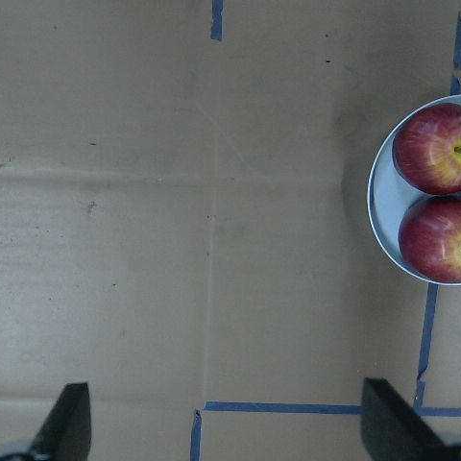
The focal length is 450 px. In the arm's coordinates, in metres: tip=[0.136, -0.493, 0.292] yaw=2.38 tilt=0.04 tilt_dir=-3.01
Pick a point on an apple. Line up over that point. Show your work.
Apple: pixel (445, 144)
Going straight down, the gripper lands at: (197, 268)
Error right in the image ≈ 0.204 m
Error up in the image ≈ 0.110 m
Image right, in the arm's axes = (cos(yaw), sin(yaw)) = (cos(2.38), sin(2.38)) = (-0.724, 0.690)
Image up, in the arm's axes = (-sin(yaw), cos(yaw)) = (-0.690, -0.724)
Move = error right × image right + error up × image up = 0.204 × (-0.724, 0.690) + 0.110 × (-0.690, -0.724) = (-0.224, 0.061) m
Goal = tip + move = (0.136, -0.493) + (-0.224, 0.061) = (-0.088, -0.432) m
Distance to move = √((-0.224)² + 0.061²) = 0.232 m
Lined up already (within 0.02 m)? 0.232 ≥ 0.02, so no
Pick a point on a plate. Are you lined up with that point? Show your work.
Plate: pixel (392, 194)
Going straight down, the gripper lands at: (197, 268)
Error right in the image ≈ 0.191 m
Error up in the image ≈ 0.070 m
Image right, in the arm's axes = (cos(yaw), sin(yaw)) = (cos(2.38), sin(2.38)) = (-0.724, 0.690)
Image up, in the arm's axes = (-sin(yaw), cos(yaw)) = (-0.690, -0.724)
Move = error right × image right + error up × image up = 0.191 × (-0.724, 0.690) + 0.070 × (-0.690, -0.724) = (-0.187, 0.081) m
Goal = tip + move = (0.136, -0.493) + (-0.187, 0.081) = (-0.051, -0.412) m
Distance to move = √((-0.187)² + 0.081²) = 0.204 m
Lined up (within 0.02 m)? 0.204 ≥ 0.02, so no
